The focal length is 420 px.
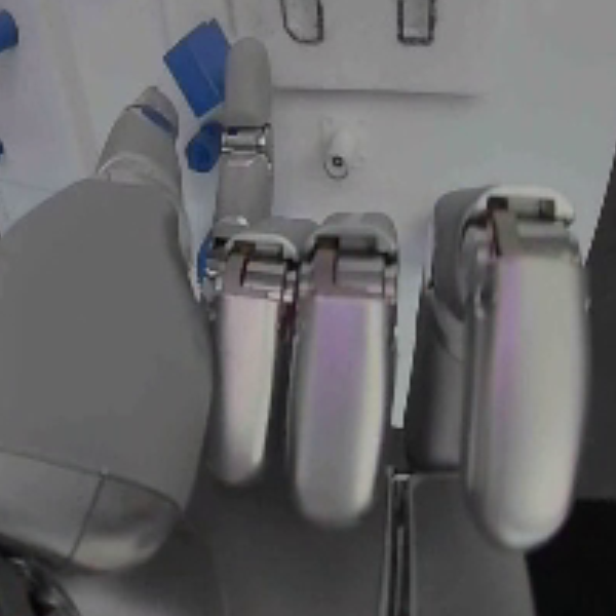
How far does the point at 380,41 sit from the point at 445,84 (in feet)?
0.079

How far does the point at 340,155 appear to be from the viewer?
0.145 metres

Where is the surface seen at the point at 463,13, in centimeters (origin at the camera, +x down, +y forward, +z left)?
(-6.6, 11.4, -5.2)

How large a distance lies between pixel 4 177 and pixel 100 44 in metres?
0.107

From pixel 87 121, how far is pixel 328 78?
12.1 centimetres

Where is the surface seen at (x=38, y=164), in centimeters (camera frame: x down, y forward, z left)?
(-5.8, 18.6, 14.2)

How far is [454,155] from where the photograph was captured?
14.8 cm

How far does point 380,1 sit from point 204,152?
0.268 feet

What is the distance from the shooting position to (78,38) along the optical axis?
0.497 ft

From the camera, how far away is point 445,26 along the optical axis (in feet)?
0.385

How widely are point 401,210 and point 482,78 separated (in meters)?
0.053

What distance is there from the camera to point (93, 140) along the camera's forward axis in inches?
7.13

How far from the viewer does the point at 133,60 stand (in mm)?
153

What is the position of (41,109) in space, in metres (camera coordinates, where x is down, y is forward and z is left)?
(-0.075, 0.165, 0.128)

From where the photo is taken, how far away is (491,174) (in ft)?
0.488

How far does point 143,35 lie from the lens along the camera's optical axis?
0.146m

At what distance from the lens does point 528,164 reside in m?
0.143
